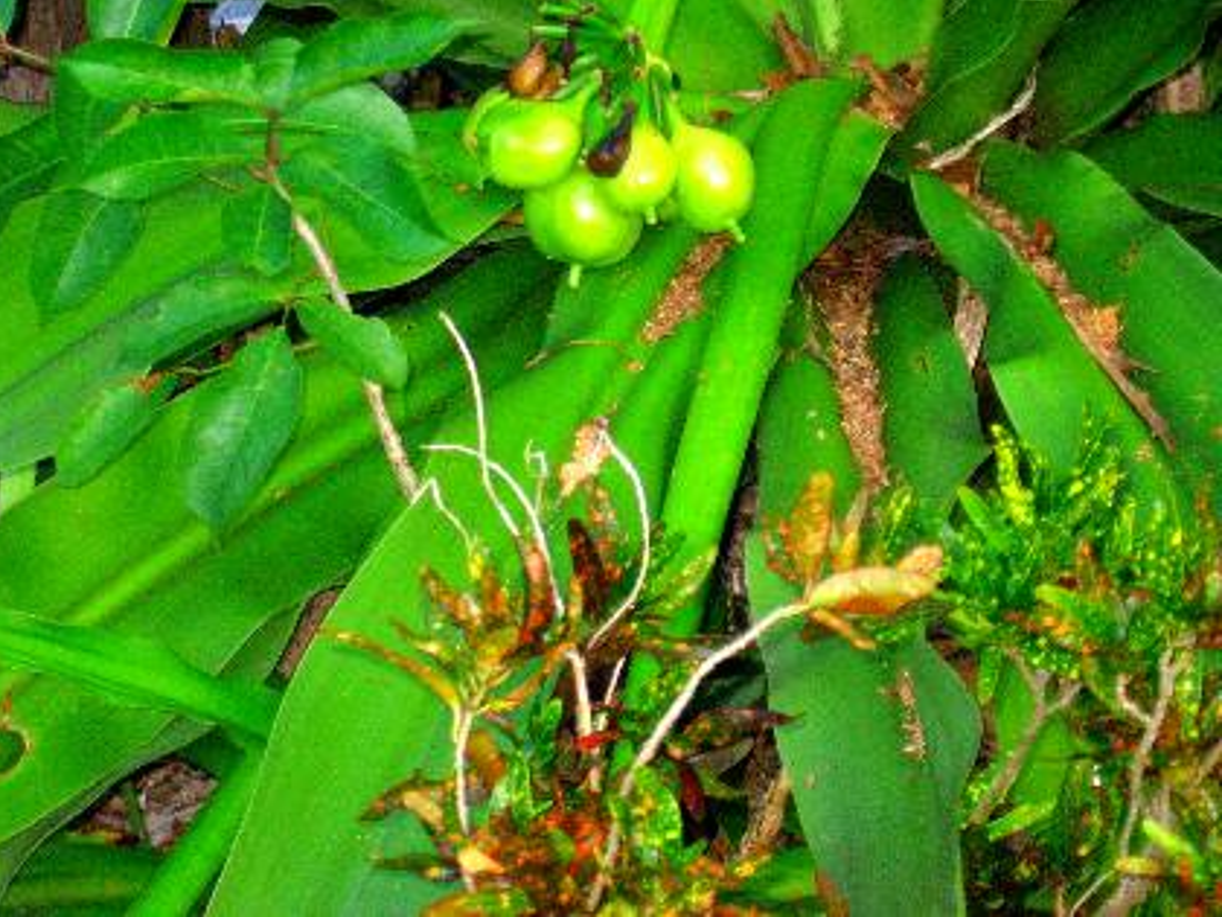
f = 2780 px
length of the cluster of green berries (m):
0.12
